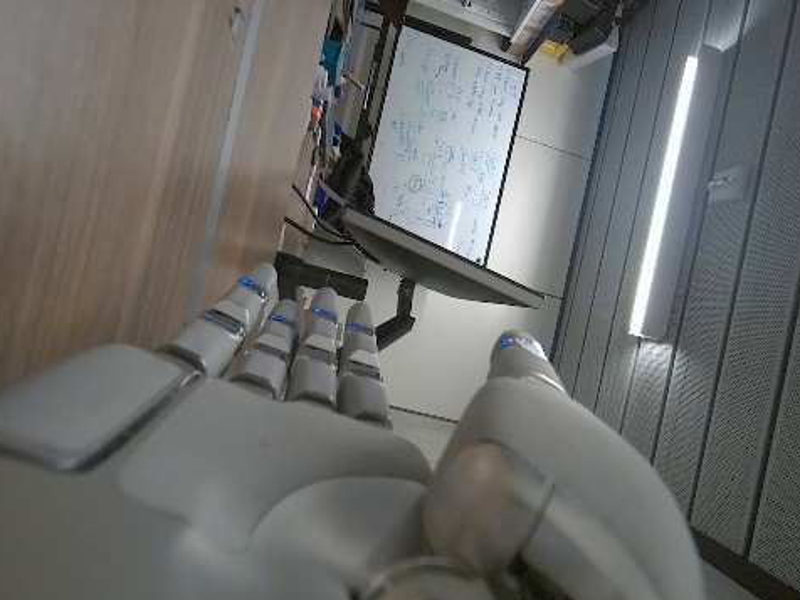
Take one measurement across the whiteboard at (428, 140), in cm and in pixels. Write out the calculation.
Physical size ≈ 74.9 cm
Opposite edges: (378, 129), (507, 159)
Size in pixels = √((507 - 378)² + (159 - 129)²) = 132 px
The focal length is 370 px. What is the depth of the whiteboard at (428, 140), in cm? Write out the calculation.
Distance = focal length × physical size / size in pixels = 370 × 74.9 / 132 = 209.9 cm
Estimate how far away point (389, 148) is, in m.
2.025
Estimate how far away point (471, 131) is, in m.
2.086
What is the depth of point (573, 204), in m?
2.420
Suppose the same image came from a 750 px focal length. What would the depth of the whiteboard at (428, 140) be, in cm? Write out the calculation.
Distance = focal length × physical size / size in pixels = 750 × 74.9 / 132 = 425.6 cm
